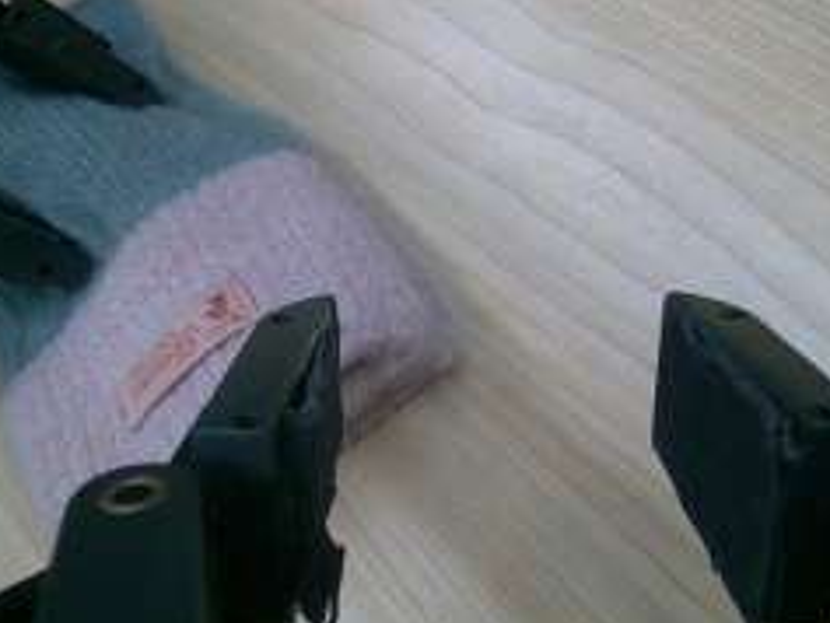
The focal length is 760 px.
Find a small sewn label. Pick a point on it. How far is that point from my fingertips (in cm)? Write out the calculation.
Where the fingertips would meet: pixel (496, 345), depth ≈ 11.2 cm
Small sewn label: pixel (222, 316), depth ≈ 14.9 cm
Forward = object depth - fingertip depth = 14.9 - 11.2 = 3.7 cm
Right of the fingertips ≈ -5.1 cm
Down from the fingertips ≈ -0.3 cm
Straight-line distance = √(forward² + right² + down²) = √(3.7² + (-5.1)² + (-0.3)²) = 6.3 cm
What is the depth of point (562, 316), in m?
0.17
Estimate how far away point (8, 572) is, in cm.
16.6
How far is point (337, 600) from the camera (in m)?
0.15
